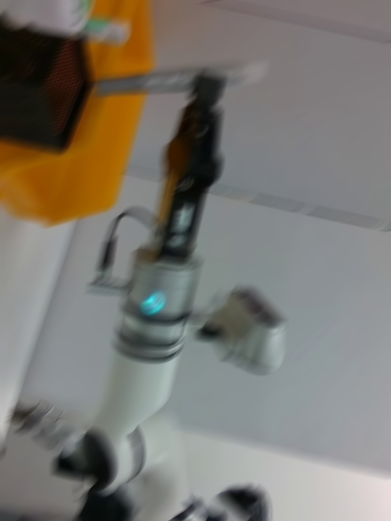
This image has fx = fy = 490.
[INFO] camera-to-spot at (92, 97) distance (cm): 42.9
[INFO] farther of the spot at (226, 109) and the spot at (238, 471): spot at (238, 471)
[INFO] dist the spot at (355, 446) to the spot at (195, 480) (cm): 168.2
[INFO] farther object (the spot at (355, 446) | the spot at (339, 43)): spot at (355, 446)
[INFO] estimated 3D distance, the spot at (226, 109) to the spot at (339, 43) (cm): 18.0
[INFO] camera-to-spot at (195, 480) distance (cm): 225.8
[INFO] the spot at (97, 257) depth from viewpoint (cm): 83.2
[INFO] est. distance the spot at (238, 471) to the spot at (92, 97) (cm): 218.3
